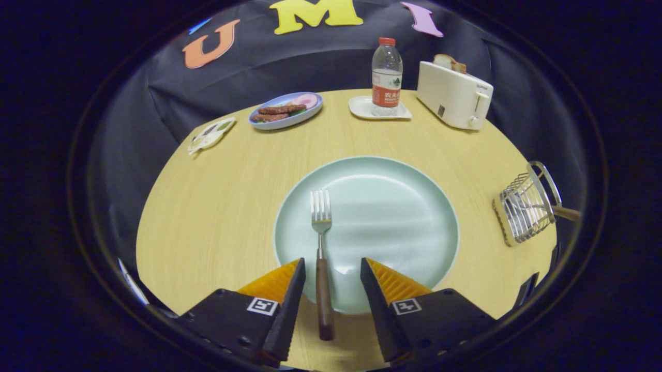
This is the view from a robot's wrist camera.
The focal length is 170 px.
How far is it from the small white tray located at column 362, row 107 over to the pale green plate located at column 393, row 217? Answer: A string stretched from the small white tray located at column 362, row 107 to the pale green plate located at column 393, row 217 would measure 33.7 centimetres.
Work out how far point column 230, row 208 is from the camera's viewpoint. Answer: Measured from the camera, point column 230, row 208 is 22.7 centimetres away.
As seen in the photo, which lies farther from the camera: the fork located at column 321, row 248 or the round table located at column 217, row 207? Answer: As for the fork located at column 321, row 248 and the round table located at column 217, row 207, the farther away is the round table.
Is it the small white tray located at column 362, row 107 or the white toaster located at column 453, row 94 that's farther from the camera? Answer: Of the small white tray located at column 362, row 107 and the white toaster located at column 453, row 94, the one farther from the camera is the small white tray.
